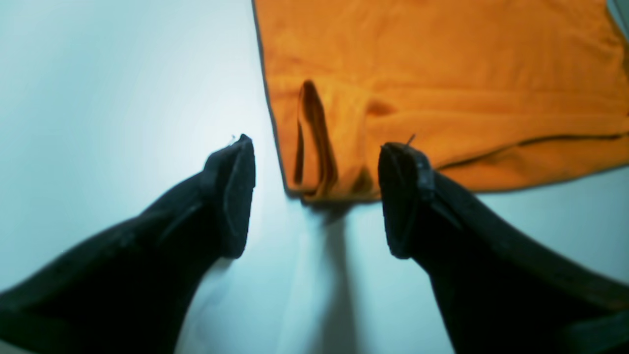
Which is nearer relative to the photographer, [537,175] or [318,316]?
[318,316]

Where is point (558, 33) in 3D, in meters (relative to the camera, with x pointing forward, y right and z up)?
(0.274, 0.250, 0.153)

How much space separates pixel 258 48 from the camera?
165 millimetres

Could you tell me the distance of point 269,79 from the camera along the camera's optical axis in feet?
0.521

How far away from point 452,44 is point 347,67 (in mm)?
111

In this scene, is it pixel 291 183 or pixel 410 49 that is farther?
pixel 410 49

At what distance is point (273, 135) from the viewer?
0.158 meters

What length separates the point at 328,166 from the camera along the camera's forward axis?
14.6 cm

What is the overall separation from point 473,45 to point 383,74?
0.353 feet

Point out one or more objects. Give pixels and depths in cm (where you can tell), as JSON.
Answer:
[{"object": "shirt", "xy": [442, 88], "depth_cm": 20.9}, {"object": "table", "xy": [123, 88]}]

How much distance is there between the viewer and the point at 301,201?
6.15 inches

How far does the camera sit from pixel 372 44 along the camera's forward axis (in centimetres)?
19.7

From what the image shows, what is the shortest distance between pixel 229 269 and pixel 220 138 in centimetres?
7.1

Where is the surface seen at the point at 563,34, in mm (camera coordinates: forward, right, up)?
(274, 256, 152)

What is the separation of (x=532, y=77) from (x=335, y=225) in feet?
0.790

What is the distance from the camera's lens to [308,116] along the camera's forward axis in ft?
0.504

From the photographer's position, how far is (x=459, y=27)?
23.3 centimetres

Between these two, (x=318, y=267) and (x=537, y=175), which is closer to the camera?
(x=318, y=267)
